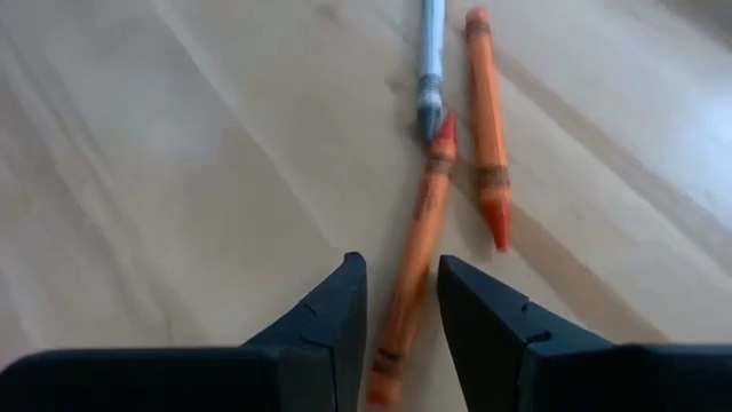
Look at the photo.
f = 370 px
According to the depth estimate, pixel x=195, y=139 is thirteen centimetres from the camera.
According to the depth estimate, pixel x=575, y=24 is fourteen centimetres from the camera.
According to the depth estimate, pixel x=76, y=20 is sixteen centimetres from the camera.
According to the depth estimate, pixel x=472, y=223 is twelve centimetres from the camera.
